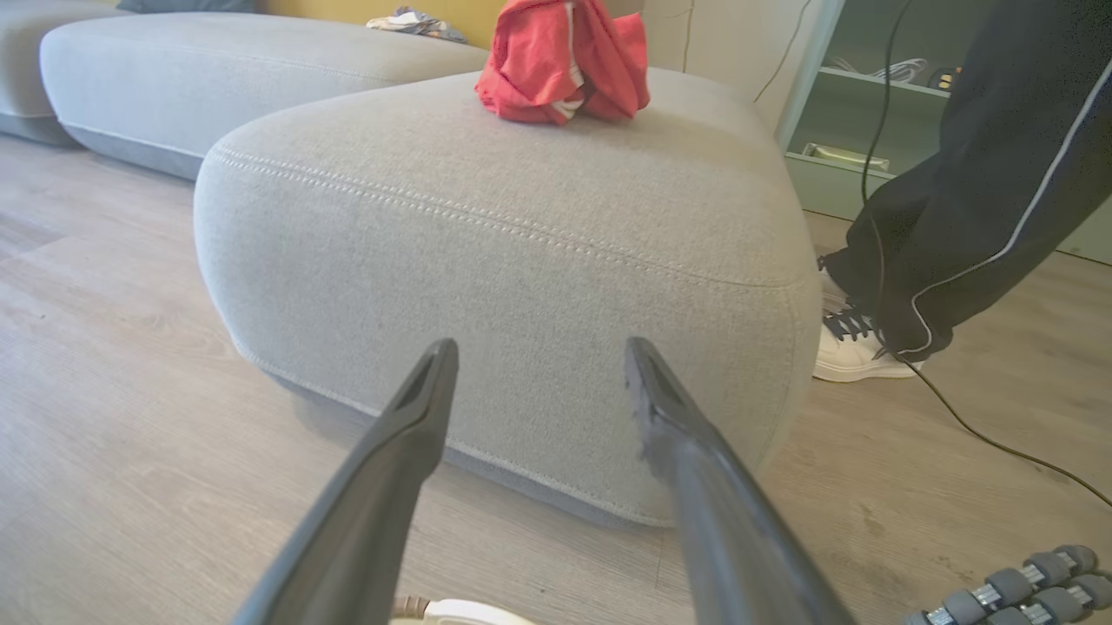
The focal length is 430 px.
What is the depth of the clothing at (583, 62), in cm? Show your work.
Actual size: about 14.1 cm
Edge pixels: (486, 62), (647, 62)
Size in pixels = 647 - 486 = 161 px
Depth = focal length * actual size / size in pixels = 430 * 14.1 / 161 = 37.7 cm
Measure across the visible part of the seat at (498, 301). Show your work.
Actual size: about 54.2 cm
Edge pixels: (216, 308), (821, 294)
Size in pixels = sqrt((821 - 216)^2 + (308 - 294)^2) = 605 px
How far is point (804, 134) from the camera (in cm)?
142.5
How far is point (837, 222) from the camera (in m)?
1.437
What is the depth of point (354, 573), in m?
0.058
